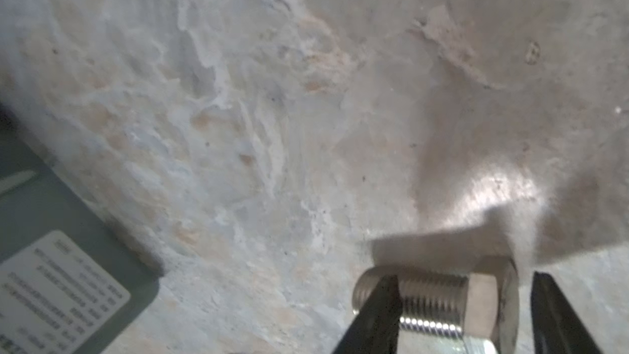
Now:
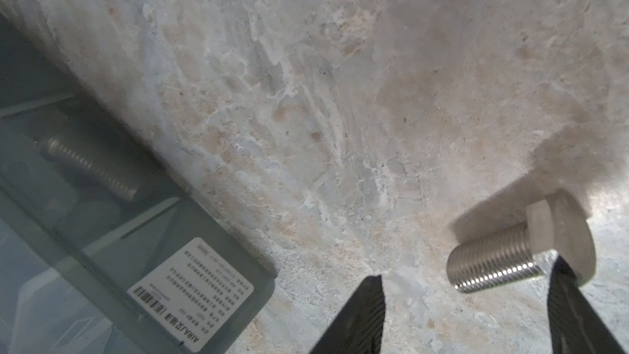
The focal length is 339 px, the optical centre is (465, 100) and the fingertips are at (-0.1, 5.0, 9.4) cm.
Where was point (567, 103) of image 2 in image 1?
[547, 220]
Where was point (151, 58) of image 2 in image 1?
out of view
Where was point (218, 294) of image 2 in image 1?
[78, 305]
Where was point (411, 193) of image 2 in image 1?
[351, 246]
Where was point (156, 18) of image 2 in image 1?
out of view
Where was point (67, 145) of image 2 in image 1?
out of view
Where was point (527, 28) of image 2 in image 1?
[531, 141]
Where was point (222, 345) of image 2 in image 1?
out of view
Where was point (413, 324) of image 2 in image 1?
[320, 353]
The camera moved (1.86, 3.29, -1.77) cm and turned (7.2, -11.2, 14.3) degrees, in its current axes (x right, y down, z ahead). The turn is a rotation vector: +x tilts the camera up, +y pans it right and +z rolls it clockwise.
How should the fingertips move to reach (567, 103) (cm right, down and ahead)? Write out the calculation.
Same point in image 1: (547, 220)
Lens distortion: small
Without the rotation = (547, 220) rotated by (-7.2, 11.2, -14.3) degrees = (665, 246)
Shift in y = 246 - 103 = 143 px
Pixels from centre = 246 - 100 = 146 px
Depth = (focal length × move down - pixels from centre × move ahead) / shift = (339 × 3.29 - 146 × (-1.77)) / 143 = (1115.31 - (-258.42)) / 143 = 1373.73 / 143 = 9.6 cm
Right of the camera = (x - centre x) × depth / focal length = (567 - 465) × 9.6 / 339 = 2.9 cm
Down from the camera = (y - centre y) × depth / focal length = (103 - 100) × 9.6 / 339 = 0.1 cm
Offset = (right, down, depth) - fingertips = (2.9, 0.1, 9.6) - (-0.1, 5.0, 9.4) = (3.0, -4.9, 0.2) cm
Between the fingers? no
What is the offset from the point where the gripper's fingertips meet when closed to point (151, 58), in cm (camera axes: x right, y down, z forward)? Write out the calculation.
Same point in image 1: out of view, so can't triangulate
Estimated depth ≈ 14.6 cm
Right of the camera = (x - centre x) × depth / focal length = (151 - 465) × 14.6 / 339 = -13.5 cm
Down from the camera = (y - centre y) × depth / focal length = (58 - 100) × 14.6 / 339 = -1.8 cm
Offset = (right, down, depth) - fingertips = (-13.5, -1.8, 14.6) - (-0.1, 5.0, 9.4) = (-13.4, -6.8, 5.2) cm
Between the fingers? no
